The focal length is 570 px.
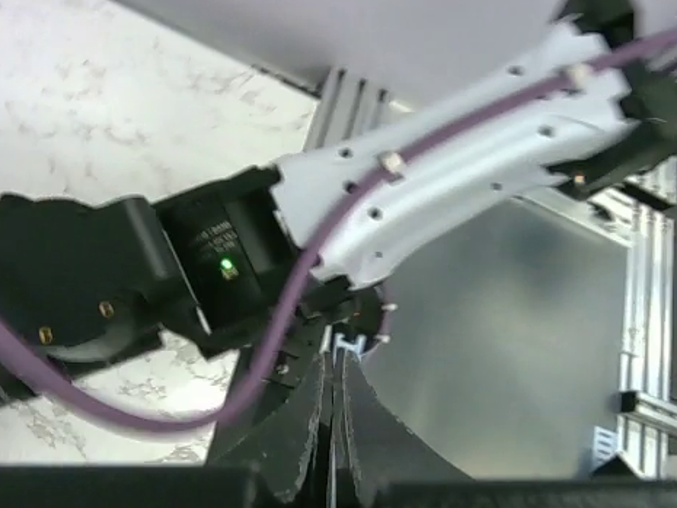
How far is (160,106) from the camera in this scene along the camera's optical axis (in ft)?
2.090

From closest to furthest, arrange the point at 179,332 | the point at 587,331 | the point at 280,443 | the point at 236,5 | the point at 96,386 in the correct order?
the point at 280,443 → the point at 179,332 → the point at 96,386 → the point at 236,5 → the point at 587,331

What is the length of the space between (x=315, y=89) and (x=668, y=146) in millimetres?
519

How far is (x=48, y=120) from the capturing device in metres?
0.584

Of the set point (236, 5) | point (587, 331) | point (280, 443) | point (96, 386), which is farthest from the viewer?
point (587, 331)

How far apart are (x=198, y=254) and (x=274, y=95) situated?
0.455 metres

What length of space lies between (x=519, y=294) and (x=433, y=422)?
22.0 cm

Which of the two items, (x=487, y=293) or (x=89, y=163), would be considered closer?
(x=89, y=163)

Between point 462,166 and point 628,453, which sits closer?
point 462,166

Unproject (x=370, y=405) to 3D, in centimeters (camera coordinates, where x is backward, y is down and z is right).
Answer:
(-10.2, 2.7, 0.6)

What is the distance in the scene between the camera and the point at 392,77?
74.6cm

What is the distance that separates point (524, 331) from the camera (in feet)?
2.418

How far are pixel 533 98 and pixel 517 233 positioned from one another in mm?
516

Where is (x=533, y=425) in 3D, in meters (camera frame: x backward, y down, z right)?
(-0.694, 0.214, 0.242)

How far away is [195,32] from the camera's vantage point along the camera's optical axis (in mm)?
690

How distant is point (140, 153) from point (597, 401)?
0.648 metres

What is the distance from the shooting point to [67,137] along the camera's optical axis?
58.5 centimetres

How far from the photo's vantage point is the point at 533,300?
75.9cm

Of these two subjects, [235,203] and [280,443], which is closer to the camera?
[280,443]

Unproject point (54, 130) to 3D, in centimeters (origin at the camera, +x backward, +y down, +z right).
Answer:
(-58.2, -12.5, -28.8)

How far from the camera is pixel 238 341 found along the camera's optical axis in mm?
294

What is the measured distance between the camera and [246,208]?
290 mm

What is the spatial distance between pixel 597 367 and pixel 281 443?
2.567ft
